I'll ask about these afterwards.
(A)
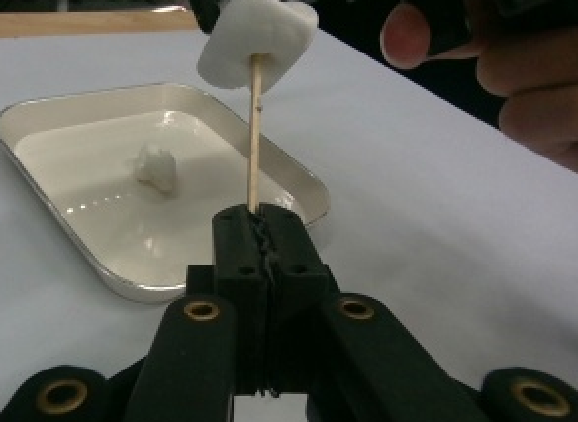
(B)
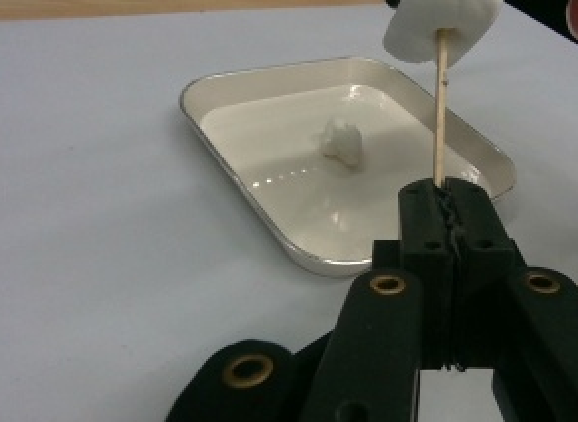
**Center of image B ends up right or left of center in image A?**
Left

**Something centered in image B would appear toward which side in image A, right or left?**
Left

